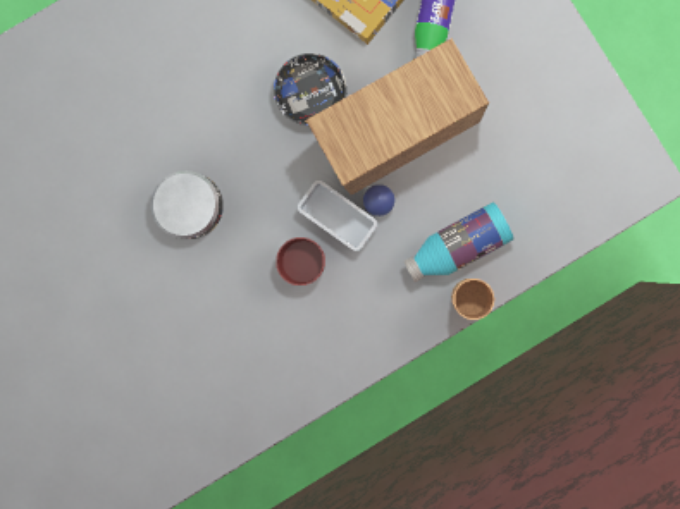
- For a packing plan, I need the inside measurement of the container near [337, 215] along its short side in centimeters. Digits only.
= 4
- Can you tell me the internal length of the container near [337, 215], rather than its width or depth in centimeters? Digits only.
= 9
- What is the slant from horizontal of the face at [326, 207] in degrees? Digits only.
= 0
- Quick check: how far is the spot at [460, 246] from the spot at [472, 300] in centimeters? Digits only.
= 8
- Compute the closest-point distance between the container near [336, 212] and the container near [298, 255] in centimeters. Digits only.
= 2
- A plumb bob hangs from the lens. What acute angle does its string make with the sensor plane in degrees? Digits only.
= 86
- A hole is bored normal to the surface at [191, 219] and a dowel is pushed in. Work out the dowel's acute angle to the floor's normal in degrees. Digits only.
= 0
